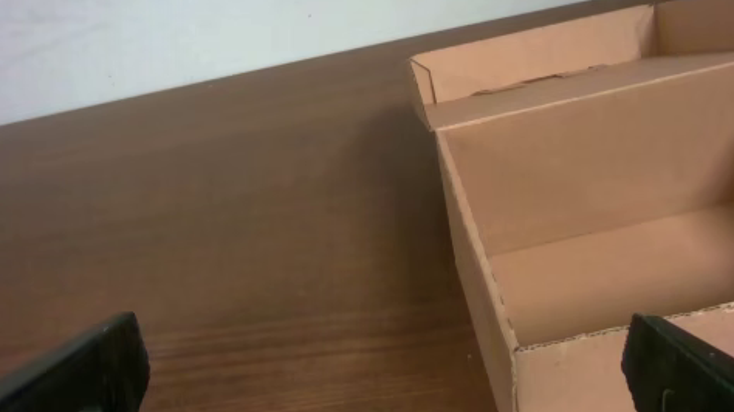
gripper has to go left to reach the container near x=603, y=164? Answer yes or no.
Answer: No
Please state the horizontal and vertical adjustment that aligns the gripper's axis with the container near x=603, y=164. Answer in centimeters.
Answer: You'd move 12.0 centimeters right and 5.2 centimeters down.
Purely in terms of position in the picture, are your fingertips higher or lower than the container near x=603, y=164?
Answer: The fingertips are lower in the picture.
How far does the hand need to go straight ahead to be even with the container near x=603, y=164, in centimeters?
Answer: Around 18.4 centimeters forward.
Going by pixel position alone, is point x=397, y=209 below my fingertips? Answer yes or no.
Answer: No.
